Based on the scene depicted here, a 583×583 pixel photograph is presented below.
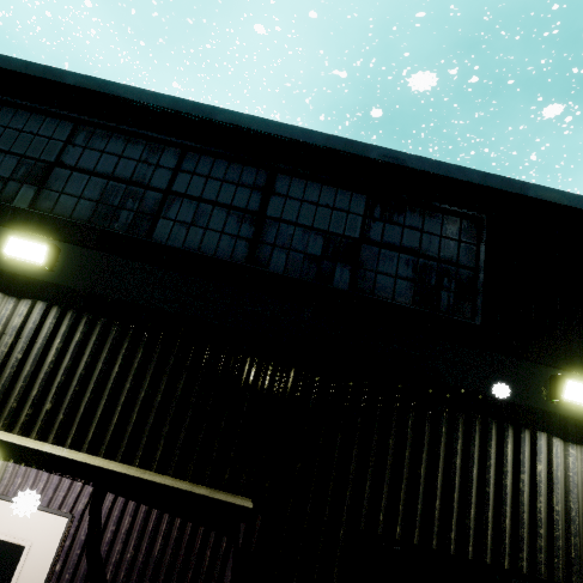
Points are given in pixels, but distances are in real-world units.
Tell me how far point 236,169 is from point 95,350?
9.06 feet

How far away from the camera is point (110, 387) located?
11.9ft

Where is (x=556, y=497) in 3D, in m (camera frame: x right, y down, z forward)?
(2.51, 1.96, 3.76)

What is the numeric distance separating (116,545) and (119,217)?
4.22 metres

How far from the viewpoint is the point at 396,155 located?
4.91 meters

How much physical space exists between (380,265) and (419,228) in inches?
30.0

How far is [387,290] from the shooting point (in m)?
4.53

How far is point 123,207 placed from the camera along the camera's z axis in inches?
178

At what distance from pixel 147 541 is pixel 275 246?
13.8ft

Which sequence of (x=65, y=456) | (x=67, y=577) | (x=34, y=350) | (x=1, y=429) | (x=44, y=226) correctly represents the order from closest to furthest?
1. (x=65, y=456)
2. (x=1, y=429)
3. (x=34, y=350)
4. (x=44, y=226)
5. (x=67, y=577)

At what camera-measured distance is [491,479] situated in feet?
12.3

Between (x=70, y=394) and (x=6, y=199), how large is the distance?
101 inches

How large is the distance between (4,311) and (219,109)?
11.2ft

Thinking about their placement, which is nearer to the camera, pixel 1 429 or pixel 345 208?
pixel 1 429

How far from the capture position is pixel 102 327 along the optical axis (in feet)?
12.5

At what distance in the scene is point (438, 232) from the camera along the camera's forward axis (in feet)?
16.1

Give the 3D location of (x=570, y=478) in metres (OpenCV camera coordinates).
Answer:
(2.69, 1.81, 3.85)

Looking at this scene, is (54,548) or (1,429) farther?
(54,548)

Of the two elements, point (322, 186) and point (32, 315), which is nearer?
point (32, 315)

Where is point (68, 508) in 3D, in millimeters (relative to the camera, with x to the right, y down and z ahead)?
(-2987, 2894, 4840)

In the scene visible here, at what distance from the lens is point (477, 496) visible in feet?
12.1

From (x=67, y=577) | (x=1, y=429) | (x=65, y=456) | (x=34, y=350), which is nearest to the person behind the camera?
(x=65, y=456)

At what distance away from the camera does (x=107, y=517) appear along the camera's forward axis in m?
4.86
